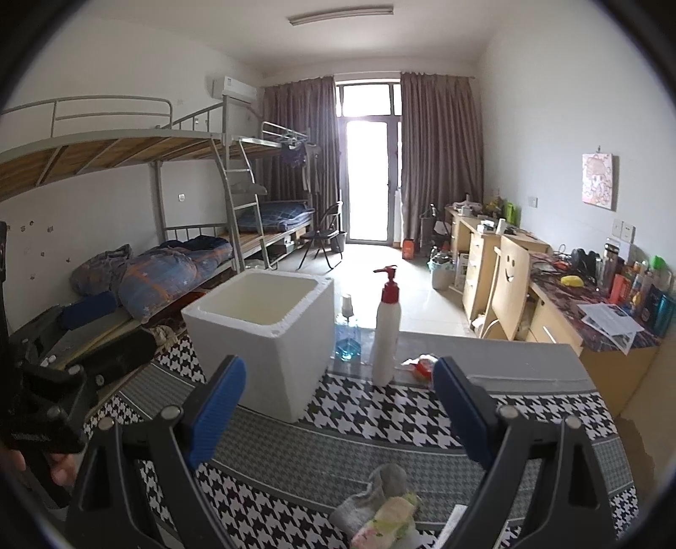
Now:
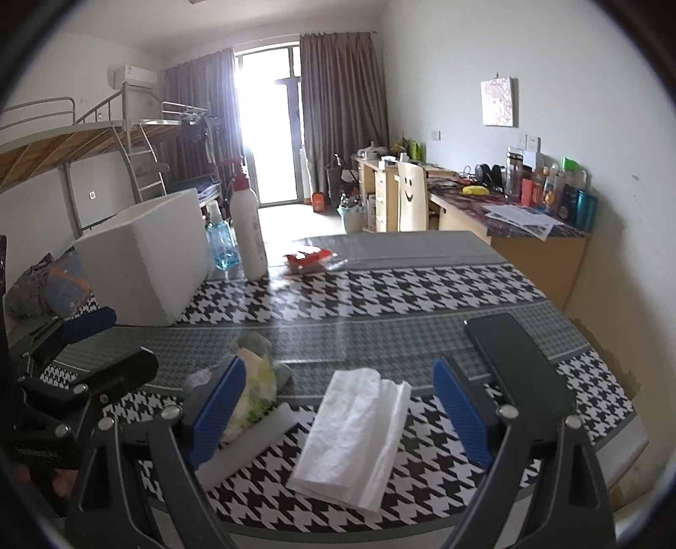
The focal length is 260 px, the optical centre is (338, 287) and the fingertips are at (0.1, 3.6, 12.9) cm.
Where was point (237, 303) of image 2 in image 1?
[365, 412]
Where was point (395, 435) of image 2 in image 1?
out of view
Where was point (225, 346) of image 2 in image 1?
[358, 464]
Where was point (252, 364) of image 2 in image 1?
[405, 510]
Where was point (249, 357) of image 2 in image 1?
[404, 505]
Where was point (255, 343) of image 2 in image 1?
[396, 476]
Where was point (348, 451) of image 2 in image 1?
out of view
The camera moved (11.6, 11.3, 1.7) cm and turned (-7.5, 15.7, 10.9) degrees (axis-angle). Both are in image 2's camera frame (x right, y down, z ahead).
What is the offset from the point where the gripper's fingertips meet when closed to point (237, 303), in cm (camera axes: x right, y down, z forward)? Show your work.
Match in image 1: (365, 412)
Lens distortion: too large to triangulate
Depth by eye ≈ 35.3 cm
Right of the camera ≈ -14.6 cm
Down from the camera ≈ 2.2 cm
From the fingertips = (right, down, depth) − fingertips = (-14.6, 2.2, 35.3) − (0.1, 3.6, 12.9) = (-14.7, -1.4, 22.4) cm
If I closed now, would that point be between the fingertips? no
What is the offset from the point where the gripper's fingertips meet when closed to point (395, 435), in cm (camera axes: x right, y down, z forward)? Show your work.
Match in image 1: out of view, so can't triangulate
Depth by eye ≈ 16.7 cm
Right of the camera ≈ 4.2 cm
Down from the camera ≈ 11.0 cm
From the fingertips = (right, down, depth) − fingertips = (4.2, 11.0, 16.7) − (0.1, 3.6, 12.9) = (4.1, 7.4, 3.8) cm
If I closed now, would that point be between the fingertips? no
